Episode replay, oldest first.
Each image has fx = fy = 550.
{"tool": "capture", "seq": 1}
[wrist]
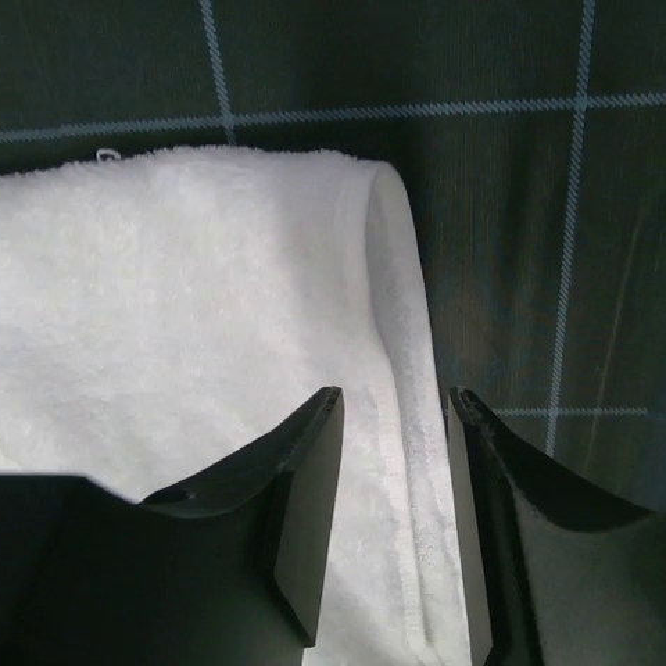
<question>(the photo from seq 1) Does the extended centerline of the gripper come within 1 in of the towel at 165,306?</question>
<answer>Nope</answer>
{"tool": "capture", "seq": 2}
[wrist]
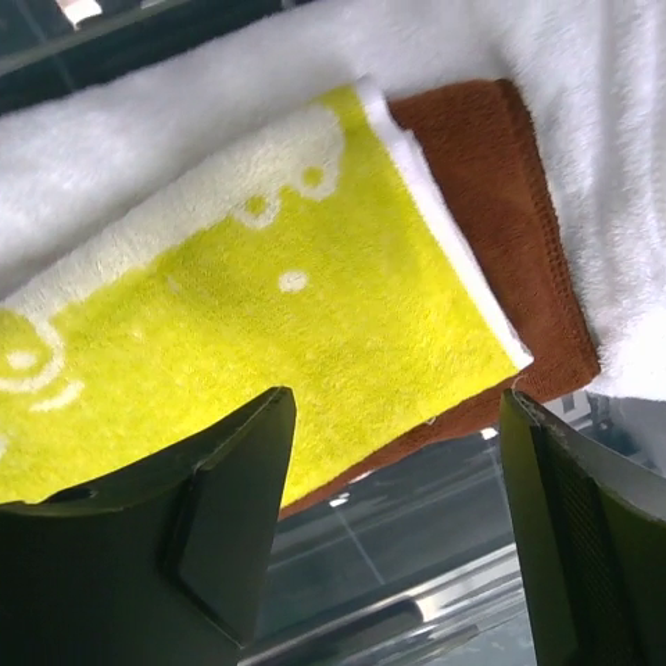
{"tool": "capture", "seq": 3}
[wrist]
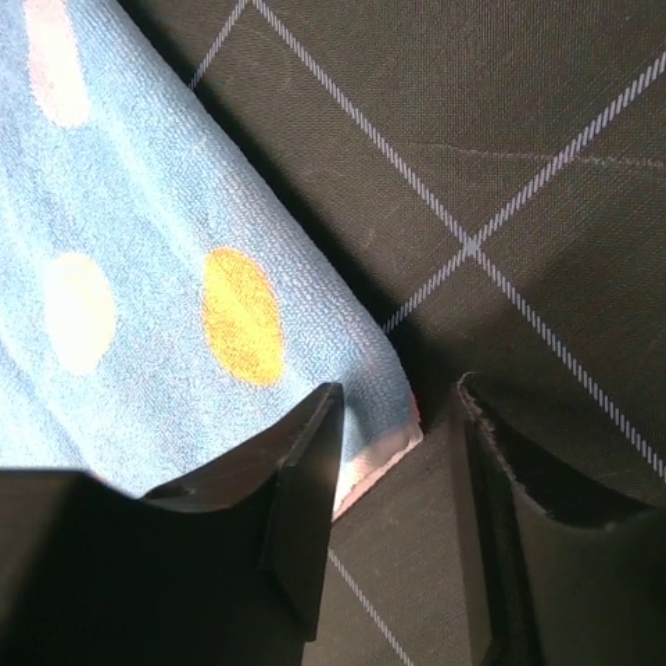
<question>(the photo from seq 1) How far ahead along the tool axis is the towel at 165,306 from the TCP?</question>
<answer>1.6 in</answer>
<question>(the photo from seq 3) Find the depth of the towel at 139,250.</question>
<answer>7.7 in</answer>
